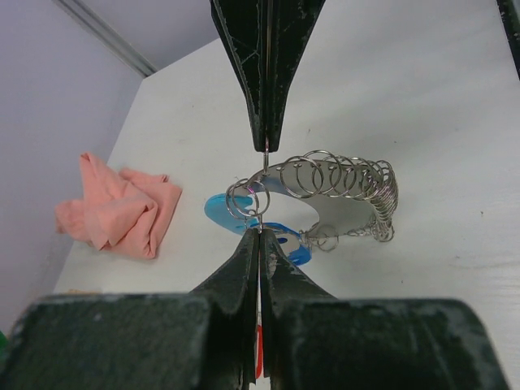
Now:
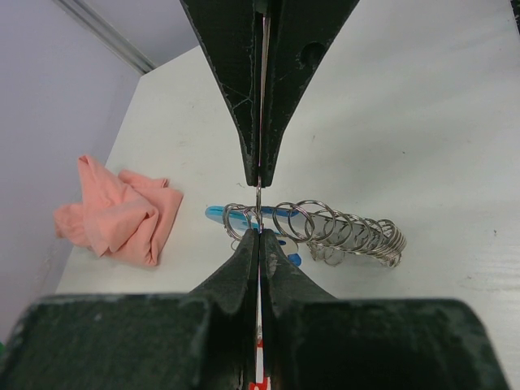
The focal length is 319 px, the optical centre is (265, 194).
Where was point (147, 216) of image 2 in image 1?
[146, 209]
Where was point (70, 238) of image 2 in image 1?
[70, 233]
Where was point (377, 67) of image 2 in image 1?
[370, 63]
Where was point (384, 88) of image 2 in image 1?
[377, 83]
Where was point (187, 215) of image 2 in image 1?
[185, 209]
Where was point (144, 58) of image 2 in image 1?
[145, 61]
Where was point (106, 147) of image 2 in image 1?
[108, 147]
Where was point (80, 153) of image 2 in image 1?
[82, 151]
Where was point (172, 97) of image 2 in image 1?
[173, 97]
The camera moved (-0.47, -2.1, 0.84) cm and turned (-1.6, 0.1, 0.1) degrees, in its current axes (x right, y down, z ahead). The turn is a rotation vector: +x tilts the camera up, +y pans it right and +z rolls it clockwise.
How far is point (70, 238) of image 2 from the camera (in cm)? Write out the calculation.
Match in image 1: (70, 233)
Lens distortion: small
Without the rotation = (70, 233) rotated by (1.6, -0.1, -0.1) degrees = (70, 224)
Parallax in y = 224 - 238 = -14 px
Pixels from centre = 224 - 194 = 30 px
Depth = (focal length · move down - pixels from centre · move ahead) / parallax = (319 · (-2.1) - 30 · 0.84) / (-14) = (-669.9 - 25.2) / (-14) = -695.1 / (-14) = 49.6 cm
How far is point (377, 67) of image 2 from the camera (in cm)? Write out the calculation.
Match in image 1: (370, 63)
Lens distortion: small
Without the rotation = (370, 63) rotated by (1.6, -0.1, -0.1) degrees = (370, 52)
Parallax in y = 52 - 67 = -15 px
Pixels from centre = 52 - 194 = -142 px
Depth = (focal length · move down - pixels from centre · move ahead) / parallax = (319 · (-2.1) - (-142) · 0.84) / (-15) = (-669.9 - (-119.28)) / (-15) = -550.62 / (-15) = 36.7 cm
